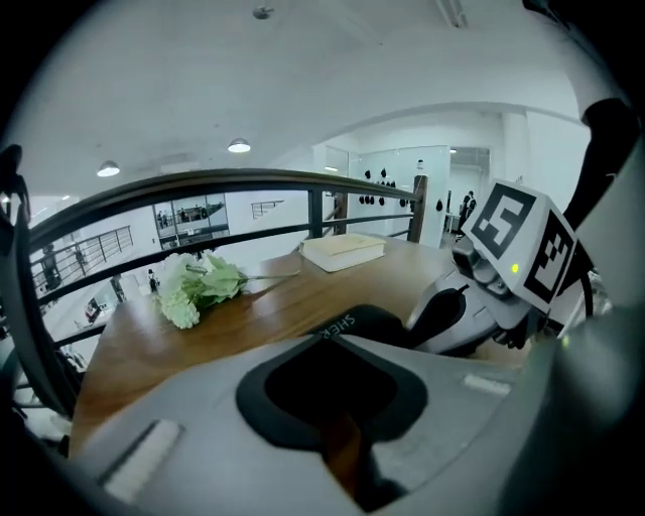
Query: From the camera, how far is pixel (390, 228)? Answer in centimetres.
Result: approximately 367.1cm
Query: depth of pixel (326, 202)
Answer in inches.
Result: approximately 106.4in
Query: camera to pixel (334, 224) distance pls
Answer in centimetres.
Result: approximately 80.5cm
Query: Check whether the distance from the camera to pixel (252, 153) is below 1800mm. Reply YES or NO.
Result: NO
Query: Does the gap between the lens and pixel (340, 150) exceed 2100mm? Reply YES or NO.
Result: YES
